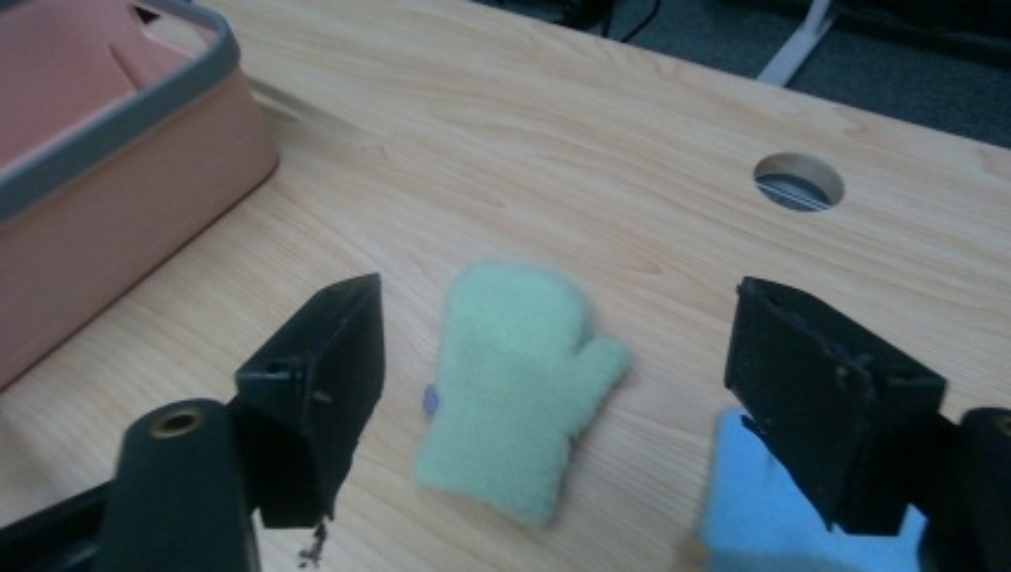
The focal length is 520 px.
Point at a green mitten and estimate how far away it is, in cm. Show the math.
Pixel: (528, 370)
Edge pixels: (474, 496), (559, 278)
Span in the image = √((559 − 474)² + (496 − 278)²) = 234 px
Actual span ≈ 10.2 cm
Distance = focal length × actual span ÷ span in the image = 520 × 10.2 ÷ 234 = 22.7 cm
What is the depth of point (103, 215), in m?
0.257
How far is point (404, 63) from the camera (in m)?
0.403
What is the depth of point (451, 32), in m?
0.426
